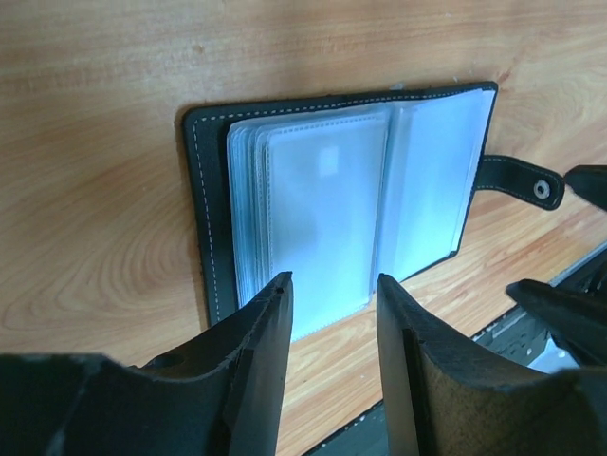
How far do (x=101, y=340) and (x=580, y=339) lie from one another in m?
0.175

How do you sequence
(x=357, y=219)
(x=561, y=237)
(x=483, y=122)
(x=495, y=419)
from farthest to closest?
(x=561, y=237)
(x=483, y=122)
(x=357, y=219)
(x=495, y=419)

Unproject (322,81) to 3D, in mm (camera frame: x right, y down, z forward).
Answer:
(7, -53, 149)

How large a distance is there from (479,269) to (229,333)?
0.239m

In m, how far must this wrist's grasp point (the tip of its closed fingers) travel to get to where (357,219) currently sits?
0.034

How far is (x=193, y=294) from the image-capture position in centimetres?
15.7

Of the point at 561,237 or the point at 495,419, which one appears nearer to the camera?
the point at 495,419

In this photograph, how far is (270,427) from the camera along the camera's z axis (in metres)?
0.098

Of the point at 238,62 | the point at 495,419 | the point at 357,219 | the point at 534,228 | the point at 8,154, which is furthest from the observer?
the point at 534,228

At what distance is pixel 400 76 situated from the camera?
167 mm

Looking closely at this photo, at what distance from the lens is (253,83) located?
13.5 centimetres

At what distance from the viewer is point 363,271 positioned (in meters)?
0.188

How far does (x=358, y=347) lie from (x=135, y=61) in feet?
0.604

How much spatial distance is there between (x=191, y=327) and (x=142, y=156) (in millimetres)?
70

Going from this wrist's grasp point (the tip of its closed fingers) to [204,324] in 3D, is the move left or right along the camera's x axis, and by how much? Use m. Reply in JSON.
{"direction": "left", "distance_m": 0.050}

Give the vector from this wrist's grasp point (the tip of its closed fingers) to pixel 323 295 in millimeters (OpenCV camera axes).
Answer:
(-2, 11, 31)

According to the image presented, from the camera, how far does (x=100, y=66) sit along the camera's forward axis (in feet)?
0.364

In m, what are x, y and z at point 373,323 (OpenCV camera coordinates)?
(0.041, 0.055, 0.235)

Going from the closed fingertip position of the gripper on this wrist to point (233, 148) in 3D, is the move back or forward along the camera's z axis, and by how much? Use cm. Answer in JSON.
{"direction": "back", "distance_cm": 1.8}

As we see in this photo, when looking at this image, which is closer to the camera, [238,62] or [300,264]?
[238,62]

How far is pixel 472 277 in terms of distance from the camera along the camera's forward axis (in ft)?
0.925

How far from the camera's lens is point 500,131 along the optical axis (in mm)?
224

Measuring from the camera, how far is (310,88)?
0.484 feet

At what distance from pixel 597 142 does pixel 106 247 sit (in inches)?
13.76

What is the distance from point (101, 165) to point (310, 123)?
0.215 feet

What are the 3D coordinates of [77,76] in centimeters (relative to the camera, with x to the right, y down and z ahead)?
(-5.7, -3.9, 10.9)
